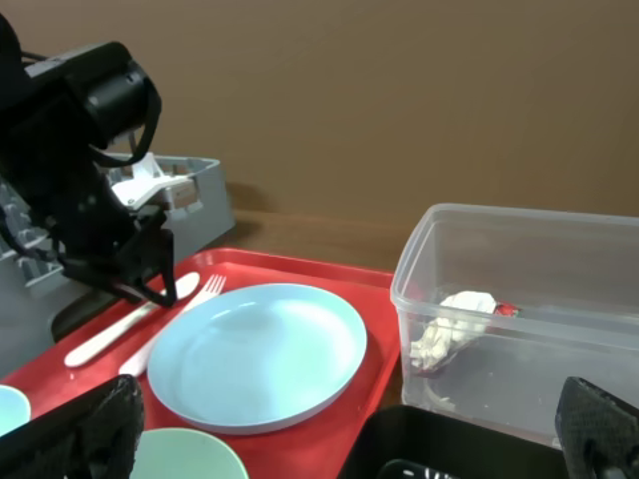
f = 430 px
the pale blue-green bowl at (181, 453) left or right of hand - left
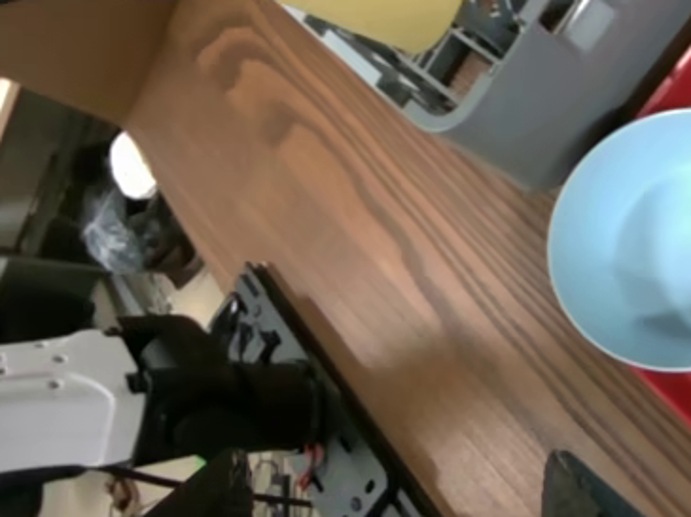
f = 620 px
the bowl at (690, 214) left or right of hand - right
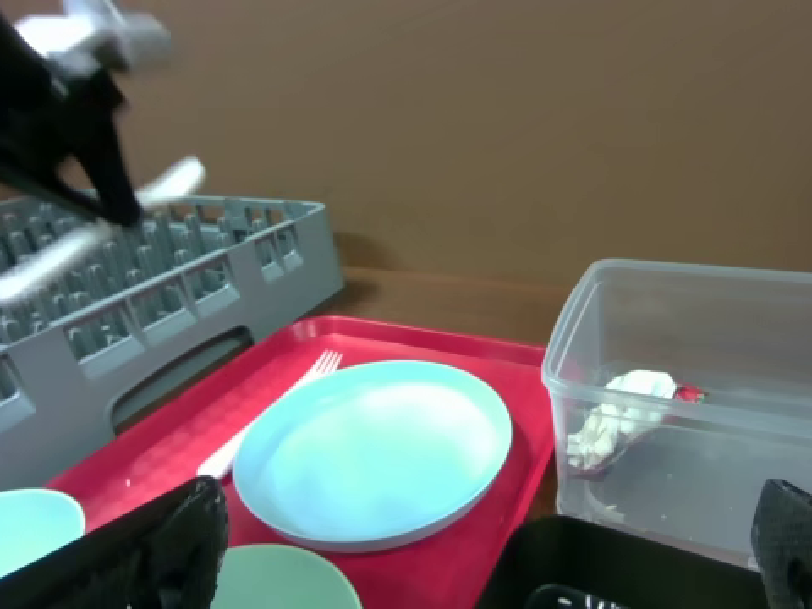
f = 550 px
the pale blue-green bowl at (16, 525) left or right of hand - left
